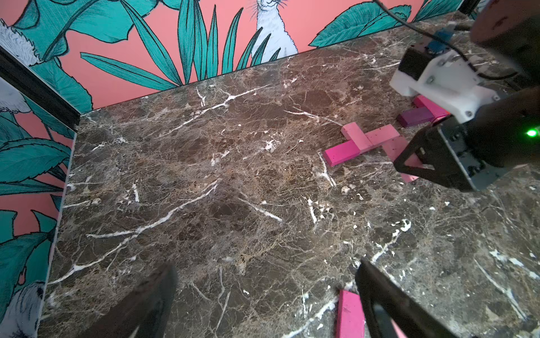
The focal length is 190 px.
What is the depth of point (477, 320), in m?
0.239
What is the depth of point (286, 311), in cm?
25.5
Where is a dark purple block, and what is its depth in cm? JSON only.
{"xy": [415, 116], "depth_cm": 38.6}
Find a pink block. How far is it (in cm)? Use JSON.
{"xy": [346, 150], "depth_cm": 35.5}
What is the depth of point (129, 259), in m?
0.296
